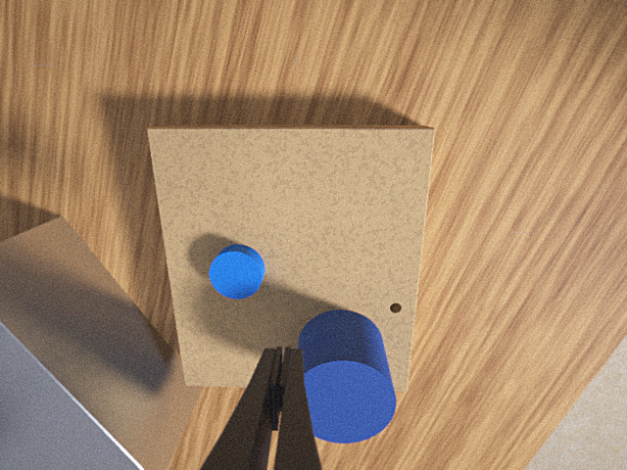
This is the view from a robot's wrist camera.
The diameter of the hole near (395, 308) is 0.005 m.
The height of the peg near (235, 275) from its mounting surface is 0.008 m.
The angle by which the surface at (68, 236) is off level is 90 deg.
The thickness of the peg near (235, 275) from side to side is 0.022 m.
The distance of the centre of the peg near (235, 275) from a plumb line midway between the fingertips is 0.026 m.
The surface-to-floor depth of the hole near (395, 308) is 0.007 m.
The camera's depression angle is 70 deg.
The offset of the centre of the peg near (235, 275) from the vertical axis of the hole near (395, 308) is 0.071 m.
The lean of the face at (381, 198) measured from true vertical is 90 deg.
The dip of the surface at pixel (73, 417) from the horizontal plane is 0 deg.
